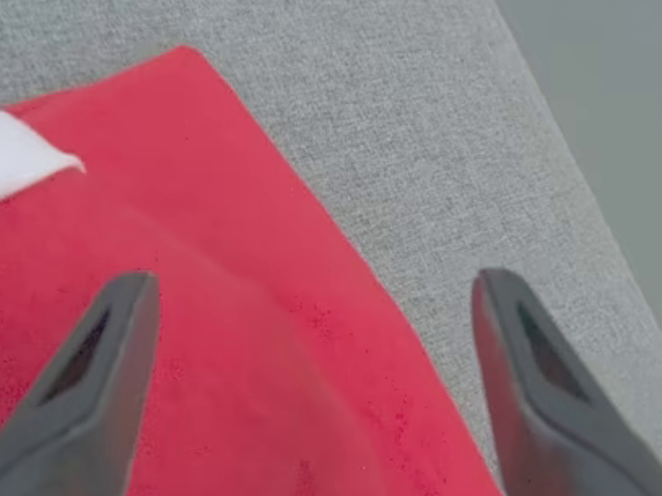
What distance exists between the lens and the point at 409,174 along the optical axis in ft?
0.818

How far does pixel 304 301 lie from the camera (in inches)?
7.24

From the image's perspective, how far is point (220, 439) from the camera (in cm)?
15.9

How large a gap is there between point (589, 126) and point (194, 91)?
2.052 feet

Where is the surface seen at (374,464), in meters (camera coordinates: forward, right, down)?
(0.180, 0.010, 0.048)

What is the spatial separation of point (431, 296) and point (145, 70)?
0.336 feet

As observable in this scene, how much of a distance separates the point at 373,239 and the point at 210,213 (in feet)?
0.207

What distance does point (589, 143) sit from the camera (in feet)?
2.462

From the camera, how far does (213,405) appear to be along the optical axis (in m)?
0.159

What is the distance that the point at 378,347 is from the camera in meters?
0.190

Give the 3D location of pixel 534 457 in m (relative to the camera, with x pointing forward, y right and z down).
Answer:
(0.080, 0.020, 0.021)

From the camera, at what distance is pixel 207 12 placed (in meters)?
0.238

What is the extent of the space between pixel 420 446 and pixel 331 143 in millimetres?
94

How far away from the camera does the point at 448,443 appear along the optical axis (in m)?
0.196

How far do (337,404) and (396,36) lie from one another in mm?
143

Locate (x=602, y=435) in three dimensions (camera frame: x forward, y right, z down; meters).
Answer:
(0.076, 0.026, 0.018)

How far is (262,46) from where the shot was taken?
24.1 centimetres
